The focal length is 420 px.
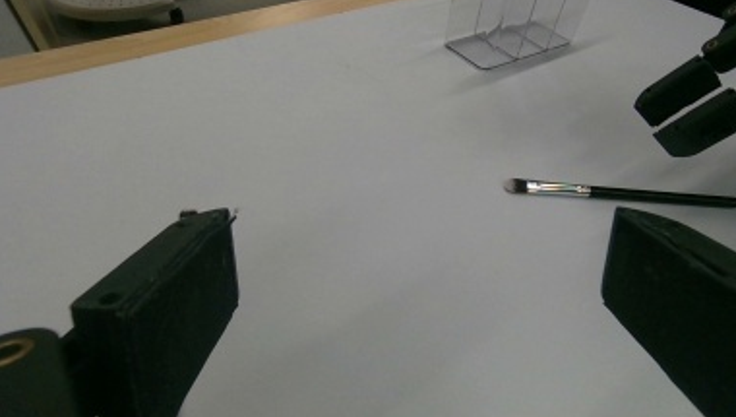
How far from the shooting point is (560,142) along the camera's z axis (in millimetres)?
310

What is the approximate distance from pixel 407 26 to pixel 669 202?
0.290m

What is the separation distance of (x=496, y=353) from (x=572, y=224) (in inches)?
4.14

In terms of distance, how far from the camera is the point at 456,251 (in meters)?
0.238

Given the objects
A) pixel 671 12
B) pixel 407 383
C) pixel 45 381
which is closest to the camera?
pixel 45 381

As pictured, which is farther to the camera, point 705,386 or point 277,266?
point 277,266

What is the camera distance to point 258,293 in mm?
215

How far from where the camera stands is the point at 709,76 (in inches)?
9.18

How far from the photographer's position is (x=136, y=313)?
6.2 centimetres

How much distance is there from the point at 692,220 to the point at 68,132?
421mm

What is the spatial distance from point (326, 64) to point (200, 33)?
6.44 inches

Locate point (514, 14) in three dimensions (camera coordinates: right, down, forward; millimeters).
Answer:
(124, -164, 348)

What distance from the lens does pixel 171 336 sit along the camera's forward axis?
71 millimetres

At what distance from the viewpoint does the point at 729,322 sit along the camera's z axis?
62mm

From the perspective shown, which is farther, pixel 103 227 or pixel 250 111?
pixel 250 111

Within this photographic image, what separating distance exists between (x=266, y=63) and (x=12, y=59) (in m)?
0.241

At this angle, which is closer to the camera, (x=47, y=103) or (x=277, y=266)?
(x=277, y=266)

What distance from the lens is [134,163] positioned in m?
0.276

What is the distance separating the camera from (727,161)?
0.990 ft

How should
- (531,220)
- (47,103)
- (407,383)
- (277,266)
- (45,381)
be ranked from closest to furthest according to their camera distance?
(45,381)
(407,383)
(277,266)
(531,220)
(47,103)

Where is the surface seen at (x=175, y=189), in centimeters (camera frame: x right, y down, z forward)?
(-11.9, -1.2, 26.2)

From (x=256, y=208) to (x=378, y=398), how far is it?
130 mm

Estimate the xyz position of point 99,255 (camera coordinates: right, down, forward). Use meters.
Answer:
(-0.144, 0.025, 0.227)
